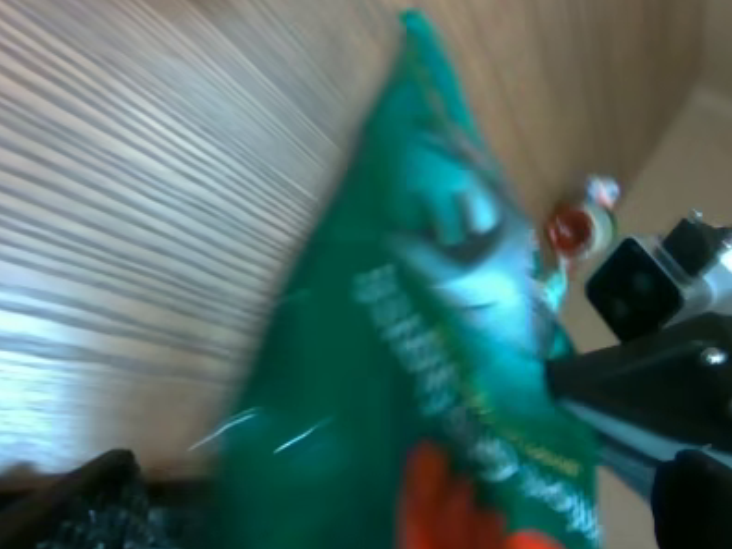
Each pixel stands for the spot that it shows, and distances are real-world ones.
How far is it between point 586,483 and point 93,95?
9.65 inches

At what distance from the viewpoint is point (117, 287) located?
32.4 cm

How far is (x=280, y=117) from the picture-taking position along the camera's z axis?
0.343 m

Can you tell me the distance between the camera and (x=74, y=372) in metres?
0.333

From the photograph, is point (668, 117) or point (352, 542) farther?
point (668, 117)

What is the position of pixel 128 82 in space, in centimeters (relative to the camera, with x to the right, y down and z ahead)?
(-10.5, -8.5, 27.2)

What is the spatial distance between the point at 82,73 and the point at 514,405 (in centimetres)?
21.9

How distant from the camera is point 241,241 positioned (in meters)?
0.370

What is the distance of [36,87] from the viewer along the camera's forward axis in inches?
9.72

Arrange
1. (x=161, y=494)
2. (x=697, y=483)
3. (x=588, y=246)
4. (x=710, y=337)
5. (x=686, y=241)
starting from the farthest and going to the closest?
(x=588, y=246) > (x=161, y=494) > (x=686, y=241) > (x=710, y=337) > (x=697, y=483)

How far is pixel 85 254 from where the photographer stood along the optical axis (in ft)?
0.987

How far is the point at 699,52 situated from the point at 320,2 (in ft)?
2.351

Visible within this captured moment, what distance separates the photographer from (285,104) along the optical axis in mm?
342

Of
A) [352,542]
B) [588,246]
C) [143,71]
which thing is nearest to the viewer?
[352,542]

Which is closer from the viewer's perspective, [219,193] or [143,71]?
[143,71]

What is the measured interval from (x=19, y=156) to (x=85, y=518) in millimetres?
220

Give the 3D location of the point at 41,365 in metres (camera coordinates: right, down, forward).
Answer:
(-0.164, 0.046, 0.315)

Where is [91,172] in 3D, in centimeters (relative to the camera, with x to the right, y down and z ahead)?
(-12.4, -4.6, 28.1)

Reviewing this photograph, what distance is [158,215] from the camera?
31.9cm

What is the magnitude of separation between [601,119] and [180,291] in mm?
542

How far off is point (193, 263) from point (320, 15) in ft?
0.511

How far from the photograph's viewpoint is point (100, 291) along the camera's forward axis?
317 mm

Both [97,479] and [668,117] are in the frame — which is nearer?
[97,479]
